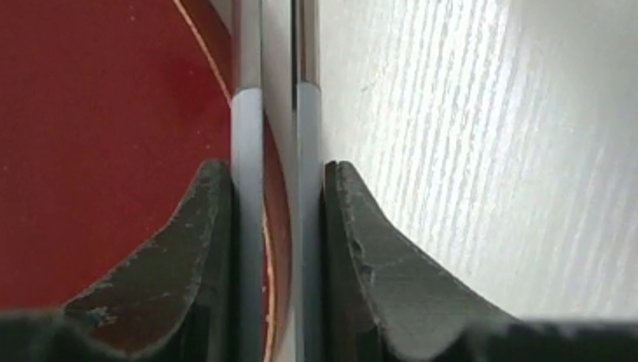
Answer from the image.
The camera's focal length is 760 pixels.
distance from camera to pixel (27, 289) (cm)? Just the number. 36.0
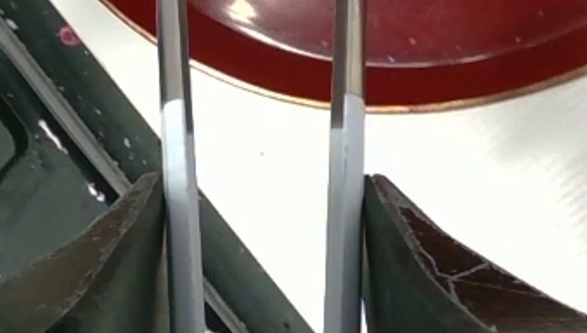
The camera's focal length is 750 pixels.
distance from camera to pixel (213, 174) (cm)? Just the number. 29.9
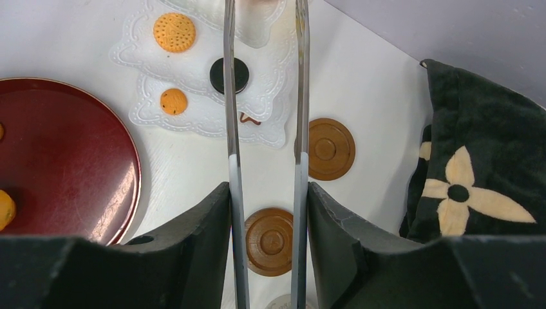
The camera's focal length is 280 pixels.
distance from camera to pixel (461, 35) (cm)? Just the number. 45.2
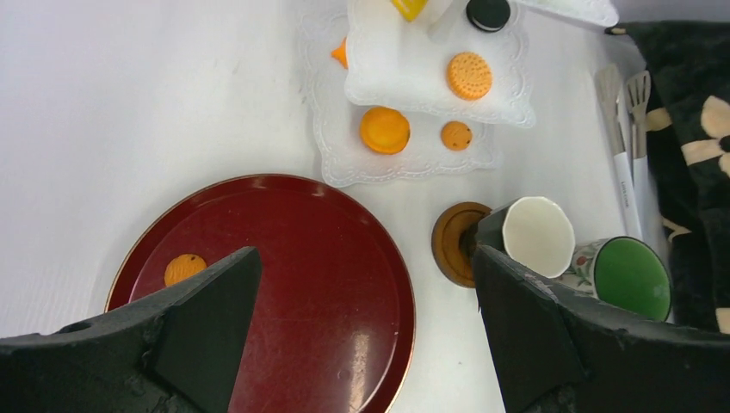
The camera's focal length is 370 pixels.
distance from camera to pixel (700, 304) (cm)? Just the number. 49.0
